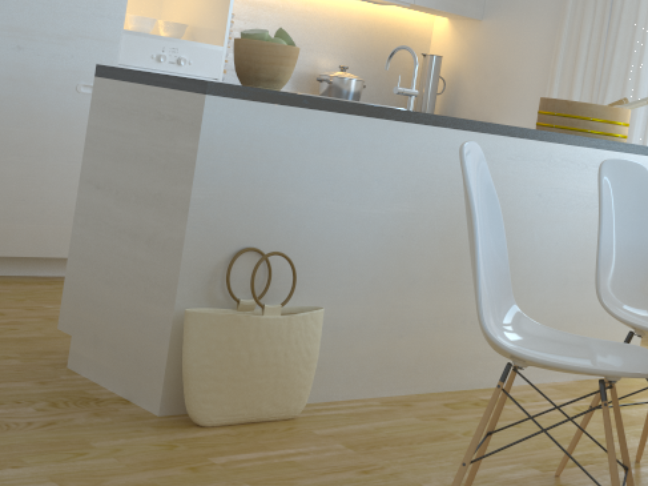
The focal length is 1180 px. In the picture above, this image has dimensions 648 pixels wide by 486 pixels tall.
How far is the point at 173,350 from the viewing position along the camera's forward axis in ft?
11.0

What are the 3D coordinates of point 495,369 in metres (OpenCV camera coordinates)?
(0.62, 0.45, 4.36)

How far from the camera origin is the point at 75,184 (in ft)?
16.7

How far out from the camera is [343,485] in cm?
303

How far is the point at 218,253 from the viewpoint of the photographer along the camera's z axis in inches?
134

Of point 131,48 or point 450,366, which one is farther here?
point 131,48

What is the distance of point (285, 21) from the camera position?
6.46m

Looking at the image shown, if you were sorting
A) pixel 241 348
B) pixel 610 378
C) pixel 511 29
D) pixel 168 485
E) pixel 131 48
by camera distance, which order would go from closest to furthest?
pixel 610 378 → pixel 168 485 → pixel 241 348 → pixel 131 48 → pixel 511 29

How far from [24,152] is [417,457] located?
237 centimetres

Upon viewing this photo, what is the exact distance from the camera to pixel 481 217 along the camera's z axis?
2799 mm

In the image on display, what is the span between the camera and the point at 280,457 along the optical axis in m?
3.18

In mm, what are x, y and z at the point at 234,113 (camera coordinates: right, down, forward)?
(-255, -368, 3343)

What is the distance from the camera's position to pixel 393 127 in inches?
149

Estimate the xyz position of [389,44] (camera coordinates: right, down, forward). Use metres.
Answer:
(0.39, -1.19, 7.03)

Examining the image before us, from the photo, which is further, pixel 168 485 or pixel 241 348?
pixel 241 348

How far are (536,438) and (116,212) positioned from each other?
1476 millimetres

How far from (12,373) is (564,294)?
6.92 ft

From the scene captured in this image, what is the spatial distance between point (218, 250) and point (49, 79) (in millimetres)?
1882

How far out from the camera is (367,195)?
3.76 metres

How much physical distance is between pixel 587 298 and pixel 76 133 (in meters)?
2.24

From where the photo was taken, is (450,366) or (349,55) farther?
(349,55)

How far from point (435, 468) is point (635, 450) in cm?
84

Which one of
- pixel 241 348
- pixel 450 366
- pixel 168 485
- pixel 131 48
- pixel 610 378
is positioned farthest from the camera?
pixel 131 48
